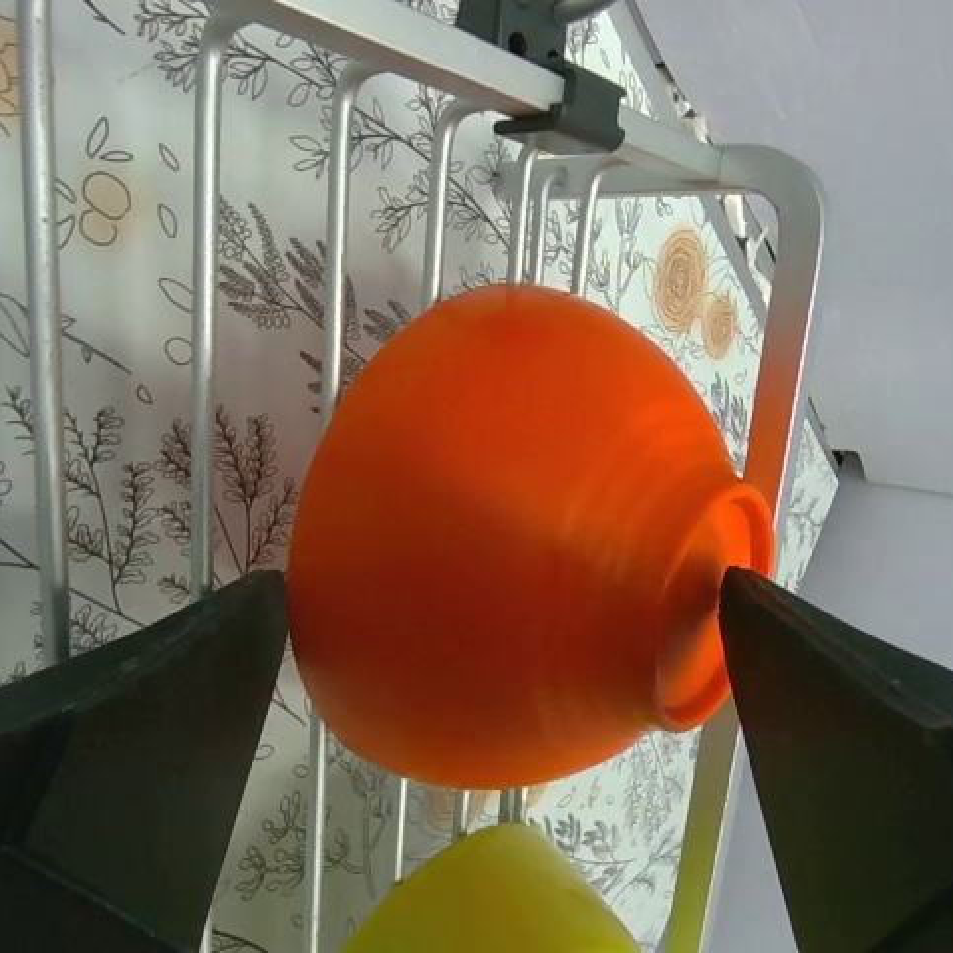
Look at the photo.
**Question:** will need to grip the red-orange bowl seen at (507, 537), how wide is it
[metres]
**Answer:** Roughly 0.079 metres

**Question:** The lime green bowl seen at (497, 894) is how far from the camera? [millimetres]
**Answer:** Roughly 184 millimetres

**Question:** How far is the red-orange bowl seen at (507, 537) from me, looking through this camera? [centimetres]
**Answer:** Roughly 12.3 centimetres

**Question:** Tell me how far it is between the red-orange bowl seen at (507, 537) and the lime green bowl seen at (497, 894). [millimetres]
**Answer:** Roughly 108 millimetres

